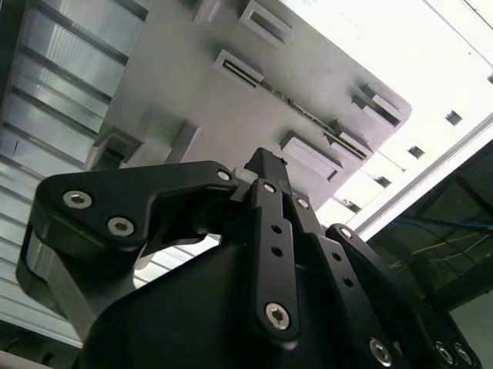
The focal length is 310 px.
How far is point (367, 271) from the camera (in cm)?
10.8
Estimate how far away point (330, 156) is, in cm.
27.4
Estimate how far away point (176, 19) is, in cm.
22.4
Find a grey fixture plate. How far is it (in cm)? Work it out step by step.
Position in the image: (170, 86)
Edges: (128, 60), (395, 130)
Size in pixels = √((395 - 128)² + (130 - 60)²) = 276 px
Physical size ≈ 21.8 cm
Distance from the camera = focal length × physical size / size in pixels = 310 × 21.8 / 276 = 24.5 cm
